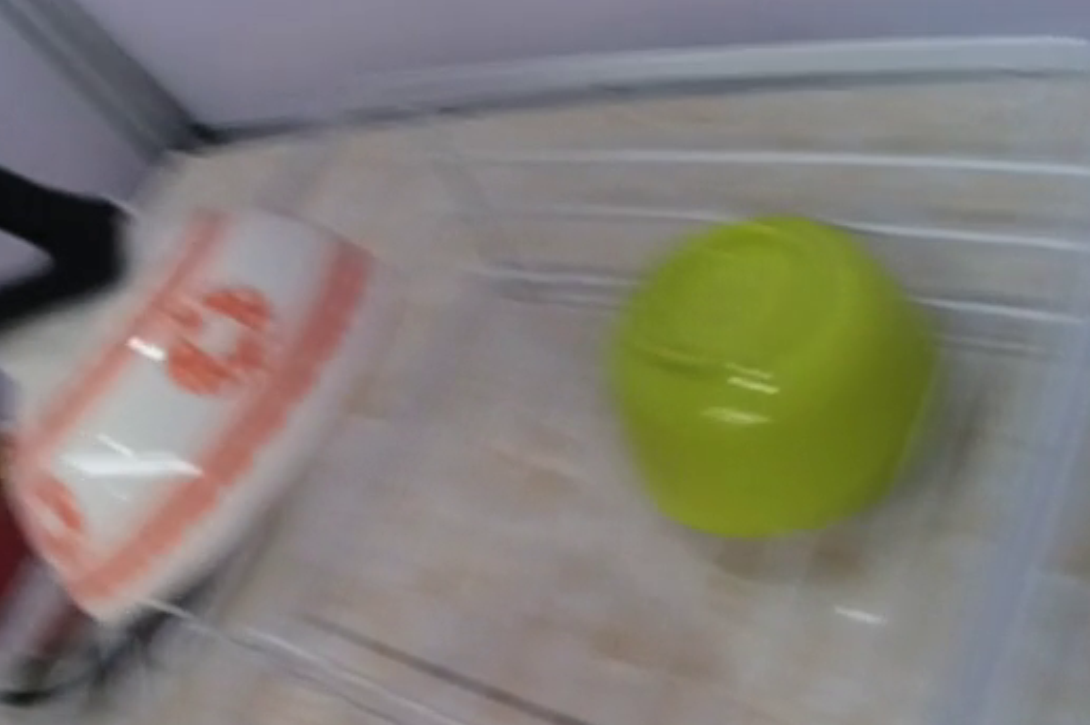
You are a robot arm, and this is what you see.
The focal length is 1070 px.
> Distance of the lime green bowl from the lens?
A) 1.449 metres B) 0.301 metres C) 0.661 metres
B
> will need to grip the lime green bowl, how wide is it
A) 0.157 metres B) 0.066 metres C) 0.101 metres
C
